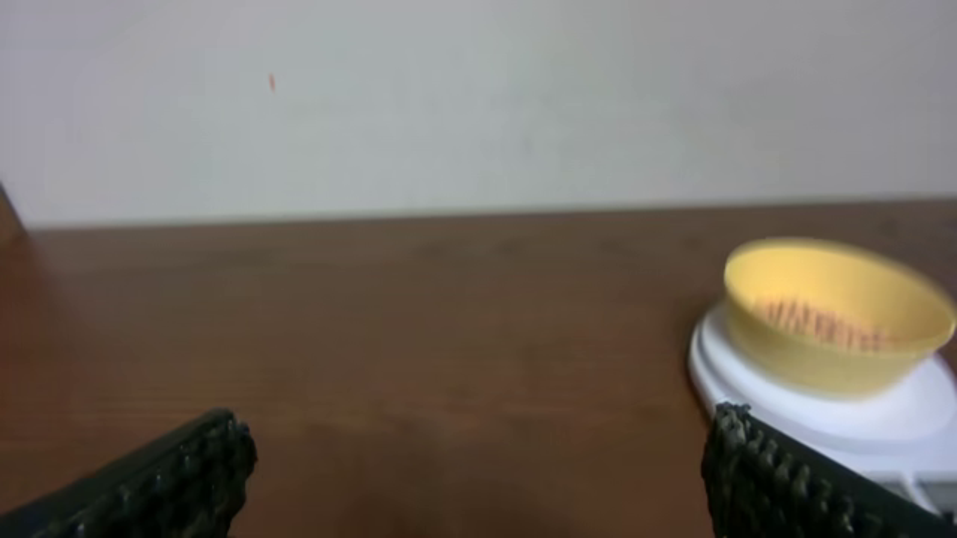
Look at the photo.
Going 0.08 metres along the direction the fingers point: short of the scale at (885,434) still? Yes or no?
Yes

Quick one: fingertip distance to the bowl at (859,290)? Give it in metres.
0.346

Does aligning the hand with the scale involve moving right? Yes or no?
Yes

